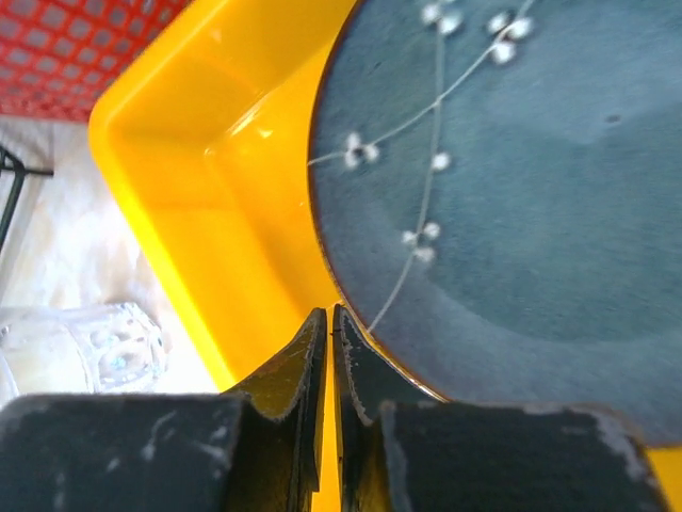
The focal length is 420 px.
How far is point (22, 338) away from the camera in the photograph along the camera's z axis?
28.6 centimetres

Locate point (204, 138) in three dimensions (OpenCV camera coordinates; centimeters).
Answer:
(-6.9, -6.1, 21.0)

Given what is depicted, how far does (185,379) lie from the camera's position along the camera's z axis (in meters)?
0.244

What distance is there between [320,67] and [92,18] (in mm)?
96

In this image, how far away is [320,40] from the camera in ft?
0.639

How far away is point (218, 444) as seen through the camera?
32mm

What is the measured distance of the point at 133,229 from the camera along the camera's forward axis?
170 millimetres

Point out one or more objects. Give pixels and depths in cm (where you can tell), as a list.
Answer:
- slate-blue plate (534, 212)
- yellow tray (204, 182): 20.6 cm

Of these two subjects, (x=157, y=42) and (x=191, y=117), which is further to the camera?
(x=191, y=117)

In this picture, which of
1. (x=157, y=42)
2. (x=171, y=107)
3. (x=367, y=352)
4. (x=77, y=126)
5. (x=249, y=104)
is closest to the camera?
(x=367, y=352)

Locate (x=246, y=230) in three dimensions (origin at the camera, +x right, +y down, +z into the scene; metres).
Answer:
(-0.048, -0.015, 0.214)

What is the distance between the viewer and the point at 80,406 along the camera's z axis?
0.034 m

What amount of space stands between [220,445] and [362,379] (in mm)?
55

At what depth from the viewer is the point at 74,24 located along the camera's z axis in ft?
0.480

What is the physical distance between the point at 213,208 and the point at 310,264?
5.5 centimetres

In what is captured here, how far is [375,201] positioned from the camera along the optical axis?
0.175m

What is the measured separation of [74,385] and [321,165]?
23.2 cm

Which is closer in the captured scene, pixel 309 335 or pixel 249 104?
pixel 309 335
